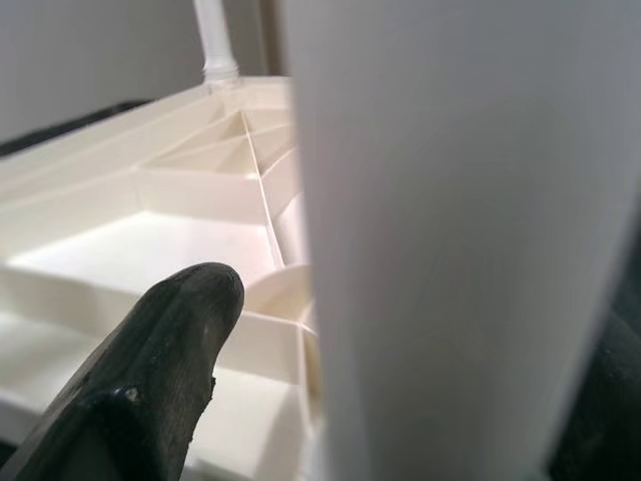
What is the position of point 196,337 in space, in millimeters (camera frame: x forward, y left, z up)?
(73, 23, -19)

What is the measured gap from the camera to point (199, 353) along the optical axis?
7.5 cm

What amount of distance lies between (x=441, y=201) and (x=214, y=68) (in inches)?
19.72

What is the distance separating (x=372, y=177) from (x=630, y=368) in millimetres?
46

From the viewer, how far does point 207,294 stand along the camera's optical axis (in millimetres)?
80

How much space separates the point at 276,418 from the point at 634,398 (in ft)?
0.371

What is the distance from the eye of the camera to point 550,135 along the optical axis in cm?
5.0

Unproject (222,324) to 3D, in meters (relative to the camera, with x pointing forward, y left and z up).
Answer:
(0.087, 0.021, -0.020)

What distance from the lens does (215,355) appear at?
8.5cm

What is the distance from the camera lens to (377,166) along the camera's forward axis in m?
0.057

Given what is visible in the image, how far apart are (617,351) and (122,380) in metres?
0.073

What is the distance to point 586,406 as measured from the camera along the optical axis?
0.062 m

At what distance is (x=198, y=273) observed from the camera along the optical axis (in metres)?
0.082

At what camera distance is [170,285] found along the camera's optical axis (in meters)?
0.076

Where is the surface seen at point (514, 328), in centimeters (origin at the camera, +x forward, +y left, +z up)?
(6.6, -3.2, -1.6)

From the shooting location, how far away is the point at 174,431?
6.6 centimetres
